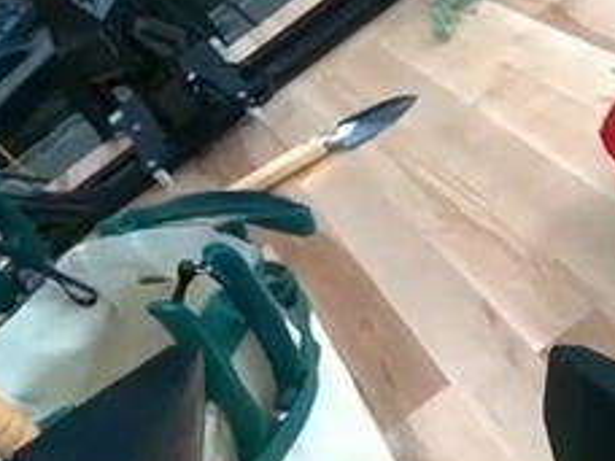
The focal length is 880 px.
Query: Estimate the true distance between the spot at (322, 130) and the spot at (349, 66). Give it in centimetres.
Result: approx 9.1 centimetres
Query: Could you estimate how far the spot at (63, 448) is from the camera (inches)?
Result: Approximately 3.0 inches.
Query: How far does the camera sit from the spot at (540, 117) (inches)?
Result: The spot at (540, 117) sits about 23.0 inches away.
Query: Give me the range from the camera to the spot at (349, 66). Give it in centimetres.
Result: 79.8 centimetres, roughly.
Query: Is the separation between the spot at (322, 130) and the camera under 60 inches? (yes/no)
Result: Yes.
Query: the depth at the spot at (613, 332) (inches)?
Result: It's 16.8 inches away.
